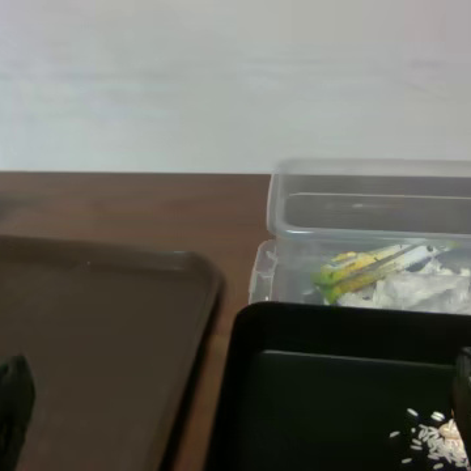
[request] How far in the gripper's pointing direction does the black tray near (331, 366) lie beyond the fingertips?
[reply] Still 16.9 cm.
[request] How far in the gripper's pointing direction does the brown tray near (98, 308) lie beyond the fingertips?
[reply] Still 23.7 cm.
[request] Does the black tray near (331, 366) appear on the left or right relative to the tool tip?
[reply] From what I can see, right.
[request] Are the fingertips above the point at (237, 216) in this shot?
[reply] No.
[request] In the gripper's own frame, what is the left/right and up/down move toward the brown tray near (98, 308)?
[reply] The gripper should go 11.8 cm to the left and 14.1 cm down.
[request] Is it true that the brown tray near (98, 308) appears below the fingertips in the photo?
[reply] No.
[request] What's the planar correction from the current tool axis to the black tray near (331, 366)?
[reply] Aligning the claw with the black tray near (331, 366) in the end effector's frame takes 7.1 cm to the right and 14.5 cm down.
